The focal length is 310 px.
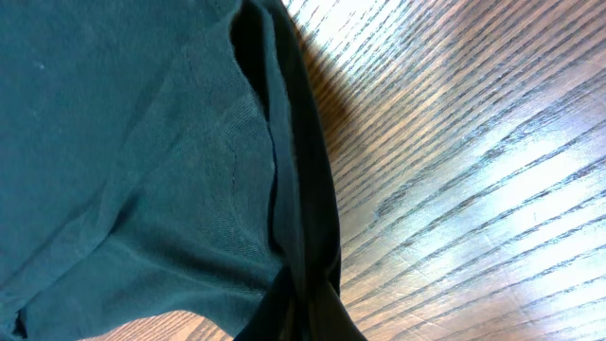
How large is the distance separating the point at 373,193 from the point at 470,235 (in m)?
0.041

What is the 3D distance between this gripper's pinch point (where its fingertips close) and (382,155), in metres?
0.056

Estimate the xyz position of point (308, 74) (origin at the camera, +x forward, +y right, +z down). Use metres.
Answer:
(0.112, 0.003, -0.035)

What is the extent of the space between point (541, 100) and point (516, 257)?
6.3 centimetres

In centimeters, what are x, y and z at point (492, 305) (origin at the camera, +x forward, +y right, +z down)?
(13.4, 8.5, 6.0)

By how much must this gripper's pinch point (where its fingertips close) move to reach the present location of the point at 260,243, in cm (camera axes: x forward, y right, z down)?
(5.4, -1.9, 0.1)

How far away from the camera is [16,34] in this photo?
5.63 inches

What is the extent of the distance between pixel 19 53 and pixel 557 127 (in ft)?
0.748

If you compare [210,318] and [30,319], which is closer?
[210,318]

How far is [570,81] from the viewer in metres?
0.090

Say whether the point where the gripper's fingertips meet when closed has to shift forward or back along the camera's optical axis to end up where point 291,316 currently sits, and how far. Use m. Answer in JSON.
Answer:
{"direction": "back", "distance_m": 0.032}

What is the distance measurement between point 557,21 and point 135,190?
0.620 ft

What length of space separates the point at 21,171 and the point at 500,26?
10.27 inches

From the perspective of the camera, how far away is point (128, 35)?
12.7 cm

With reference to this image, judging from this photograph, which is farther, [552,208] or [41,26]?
[41,26]

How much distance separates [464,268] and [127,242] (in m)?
0.187

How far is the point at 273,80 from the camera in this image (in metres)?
0.114

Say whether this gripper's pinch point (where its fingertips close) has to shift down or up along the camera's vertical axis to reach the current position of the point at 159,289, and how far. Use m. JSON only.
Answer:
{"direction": "down", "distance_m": 0.045}

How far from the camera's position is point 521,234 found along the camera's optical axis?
0.116 meters

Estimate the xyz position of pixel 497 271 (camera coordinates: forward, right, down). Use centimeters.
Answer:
(12.6, 8.2, 4.2)

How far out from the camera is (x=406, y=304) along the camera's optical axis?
0.491 feet

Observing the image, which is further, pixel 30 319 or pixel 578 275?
pixel 30 319

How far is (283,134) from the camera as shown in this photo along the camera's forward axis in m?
0.121

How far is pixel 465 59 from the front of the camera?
0.312 ft

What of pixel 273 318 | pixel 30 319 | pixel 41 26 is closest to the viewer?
pixel 273 318

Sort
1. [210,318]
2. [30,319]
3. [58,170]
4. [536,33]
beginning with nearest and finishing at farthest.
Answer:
1. [536,33]
2. [58,170]
3. [210,318]
4. [30,319]

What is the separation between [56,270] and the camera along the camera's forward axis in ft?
0.772
